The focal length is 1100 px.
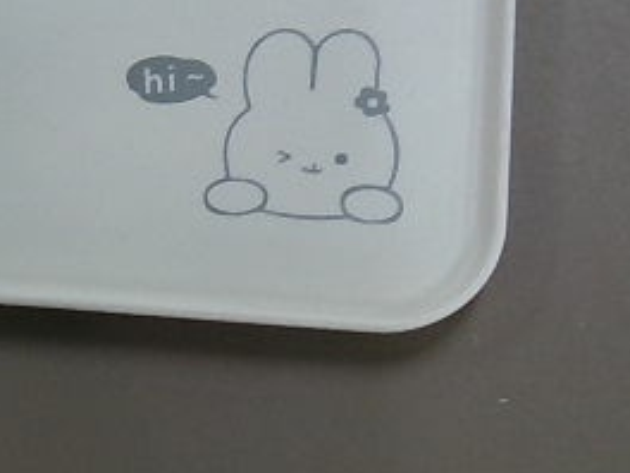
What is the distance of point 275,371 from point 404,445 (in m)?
0.043

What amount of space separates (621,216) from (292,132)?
0.101 m

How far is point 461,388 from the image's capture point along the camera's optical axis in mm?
323

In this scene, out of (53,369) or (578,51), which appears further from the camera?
(578,51)

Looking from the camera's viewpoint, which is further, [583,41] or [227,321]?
[583,41]

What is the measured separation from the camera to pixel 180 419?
32.0cm

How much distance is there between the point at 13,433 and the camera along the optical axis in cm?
31.9

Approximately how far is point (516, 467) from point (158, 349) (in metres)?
0.109

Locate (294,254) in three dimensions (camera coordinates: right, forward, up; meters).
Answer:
(-0.006, 0.334, -0.005)

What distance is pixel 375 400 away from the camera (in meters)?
0.321

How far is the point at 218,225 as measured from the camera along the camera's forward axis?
33.7 cm

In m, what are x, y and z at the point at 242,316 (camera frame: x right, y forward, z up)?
(-0.021, 0.321, -0.023)

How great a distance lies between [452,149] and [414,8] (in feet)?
0.159

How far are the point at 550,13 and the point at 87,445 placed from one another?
0.640ft

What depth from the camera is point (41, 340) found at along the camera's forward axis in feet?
1.075

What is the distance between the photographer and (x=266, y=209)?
33.9 centimetres

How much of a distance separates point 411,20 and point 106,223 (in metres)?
0.115

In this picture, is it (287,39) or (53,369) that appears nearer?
(53,369)

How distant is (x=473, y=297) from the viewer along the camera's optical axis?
0.331 metres

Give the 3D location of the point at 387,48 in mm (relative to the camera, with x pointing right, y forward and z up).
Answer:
(22, 356, 58)

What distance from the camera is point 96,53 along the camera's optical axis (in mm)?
357
